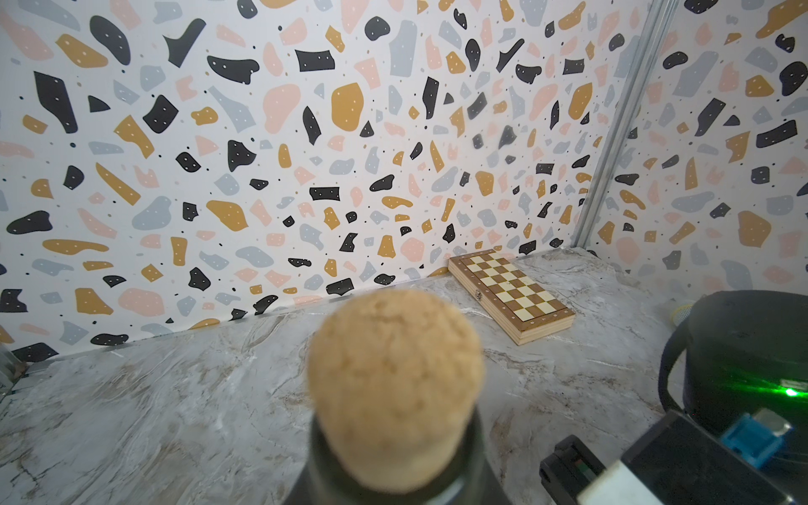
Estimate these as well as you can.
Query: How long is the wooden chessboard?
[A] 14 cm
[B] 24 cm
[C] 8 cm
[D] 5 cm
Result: [B]
